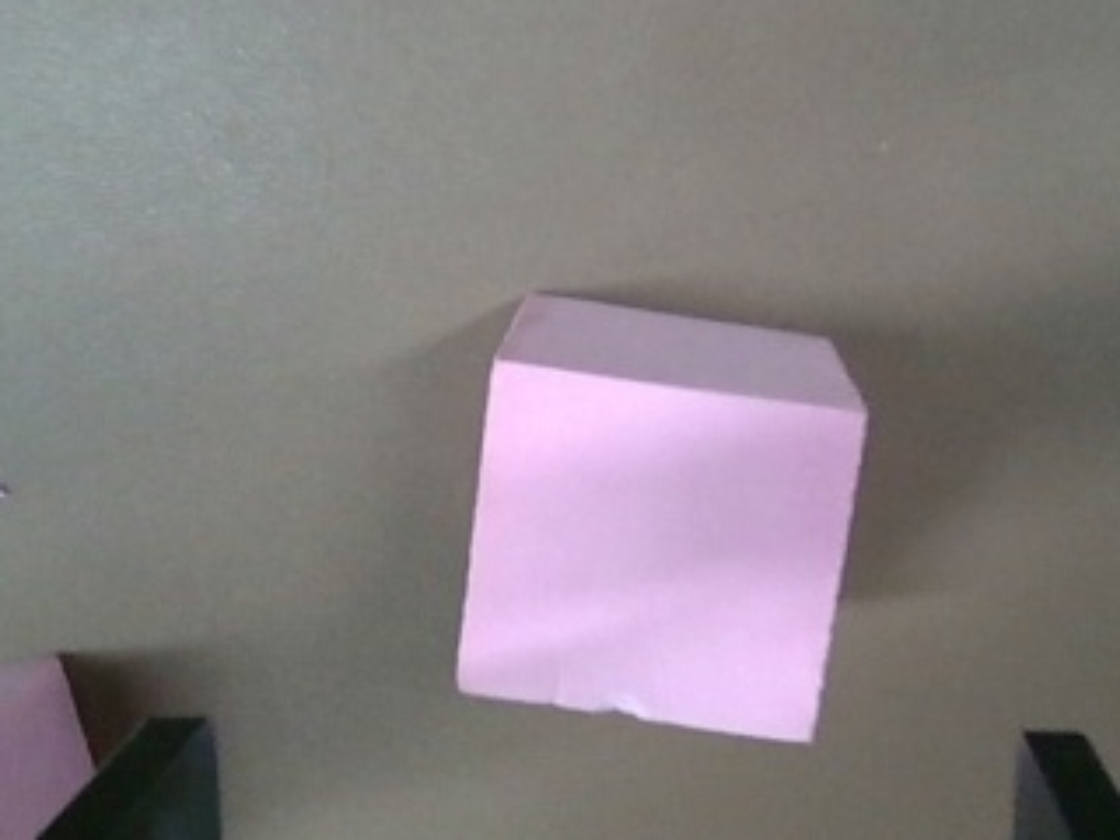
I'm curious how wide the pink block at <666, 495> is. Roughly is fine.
0.06 m

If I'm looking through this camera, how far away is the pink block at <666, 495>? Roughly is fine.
0.22 m

